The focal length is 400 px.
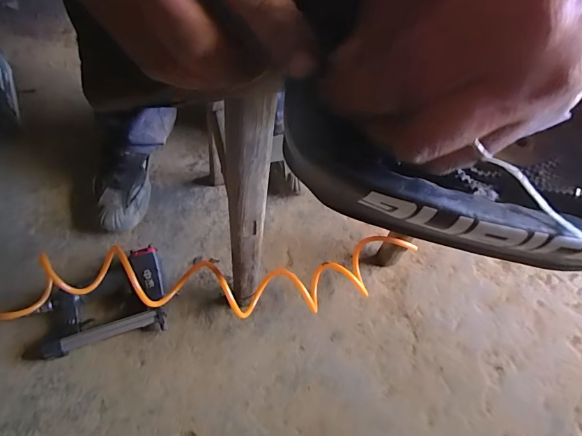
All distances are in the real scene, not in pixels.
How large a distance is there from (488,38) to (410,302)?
2.146ft

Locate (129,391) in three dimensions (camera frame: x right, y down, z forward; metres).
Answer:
(-0.264, 0.282, 0.630)

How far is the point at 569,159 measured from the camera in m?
0.200

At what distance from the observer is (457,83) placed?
0.482ft

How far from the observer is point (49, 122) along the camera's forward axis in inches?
31.28

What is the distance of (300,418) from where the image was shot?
25.42 inches

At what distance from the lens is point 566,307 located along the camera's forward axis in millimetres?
779

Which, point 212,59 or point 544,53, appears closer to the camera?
point 544,53

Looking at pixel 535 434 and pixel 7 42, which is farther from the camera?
pixel 7 42

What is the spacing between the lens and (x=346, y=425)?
0.654 m

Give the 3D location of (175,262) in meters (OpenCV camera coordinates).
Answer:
(-0.215, 0.082, 0.722)

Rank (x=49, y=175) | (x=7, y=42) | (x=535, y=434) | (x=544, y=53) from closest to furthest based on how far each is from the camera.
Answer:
(x=544, y=53) < (x=535, y=434) < (x=49, y=175) < (x=7, y=42)

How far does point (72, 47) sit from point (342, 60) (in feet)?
3.131

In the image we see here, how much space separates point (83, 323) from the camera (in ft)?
2.086

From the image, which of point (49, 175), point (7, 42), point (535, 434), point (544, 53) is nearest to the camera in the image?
point (544, 53)

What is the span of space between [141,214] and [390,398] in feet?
1.786

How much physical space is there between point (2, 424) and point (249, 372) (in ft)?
1.287

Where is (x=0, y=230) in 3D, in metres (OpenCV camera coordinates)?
(-0.534, 0.024, 0.691)

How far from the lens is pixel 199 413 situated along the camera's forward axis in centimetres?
62.2

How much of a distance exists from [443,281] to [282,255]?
0.979 feet

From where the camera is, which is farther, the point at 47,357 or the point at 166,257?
the point at 166,257

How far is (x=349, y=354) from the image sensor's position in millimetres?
693

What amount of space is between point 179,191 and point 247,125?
495 mm
